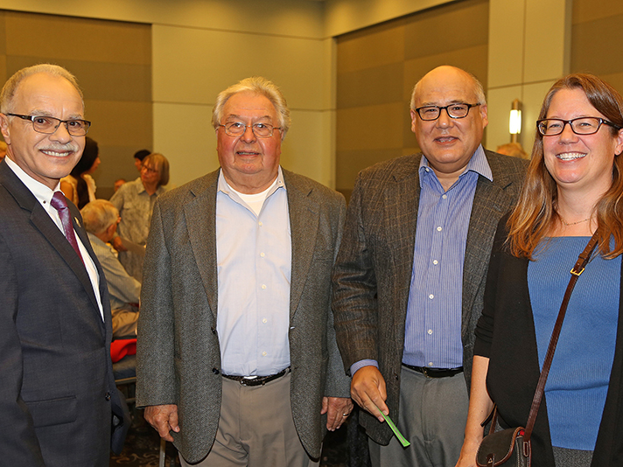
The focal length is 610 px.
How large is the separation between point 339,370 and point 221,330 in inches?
19.6

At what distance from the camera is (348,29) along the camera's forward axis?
11.0m

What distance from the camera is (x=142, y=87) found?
10.2m

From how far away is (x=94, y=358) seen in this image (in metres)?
1.71

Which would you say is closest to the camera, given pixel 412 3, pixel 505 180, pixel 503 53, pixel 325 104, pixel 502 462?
pixel 502 462

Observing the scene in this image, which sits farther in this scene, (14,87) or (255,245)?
(255,245)

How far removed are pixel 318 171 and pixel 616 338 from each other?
1056cm

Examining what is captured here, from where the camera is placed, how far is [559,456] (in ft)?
5.18

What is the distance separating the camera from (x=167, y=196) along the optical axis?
7.83 feet

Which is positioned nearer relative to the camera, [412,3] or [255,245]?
[255,245]

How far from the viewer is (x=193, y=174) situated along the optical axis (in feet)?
34.2

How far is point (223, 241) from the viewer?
230 centimetres

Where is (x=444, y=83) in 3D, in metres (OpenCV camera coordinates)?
(0.48, -0.54, 2.18)

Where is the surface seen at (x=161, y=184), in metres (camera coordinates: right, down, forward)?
(-1.51, -0.49, 6.08)

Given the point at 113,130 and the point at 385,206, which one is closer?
the point at 385,206

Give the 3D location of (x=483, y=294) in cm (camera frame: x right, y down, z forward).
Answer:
(57, 20, 200)

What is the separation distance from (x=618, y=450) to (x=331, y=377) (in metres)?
1.11

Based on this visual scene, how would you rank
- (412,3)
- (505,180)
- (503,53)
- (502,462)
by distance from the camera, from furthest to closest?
(412,3) → (503,53) → (505,180) → (502,462)

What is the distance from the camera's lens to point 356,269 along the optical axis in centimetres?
227

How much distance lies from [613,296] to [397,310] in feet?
2.47

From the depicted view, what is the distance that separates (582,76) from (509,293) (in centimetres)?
61

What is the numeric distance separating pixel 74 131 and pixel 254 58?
9.59 m

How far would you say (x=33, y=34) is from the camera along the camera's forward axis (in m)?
9.41
